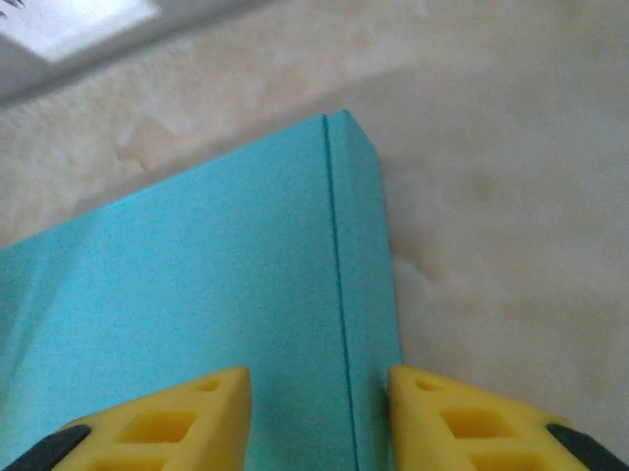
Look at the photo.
Let me know whether the box at [197, 293] is farther from the camera than 0.06 metres. Yes or no? yes
Can you tell how much farther the camera is from the spot at [199, 182] than from the spot at [381, 363] in m? Leave out the unit. 0.030
For this image, determine the depth of the spot at [587, 392]. In m, please. Leave out the unit. 0.089
Estimate, in the real 3D scene, the distance from the box at [197, 293] to the spot at [199, 182]. In m, please. Leave out the unit. 0.037
Which is nearer to us in this shot, the spot at [85, 291] or the spot at [427, 415]? spot at [427, 415]
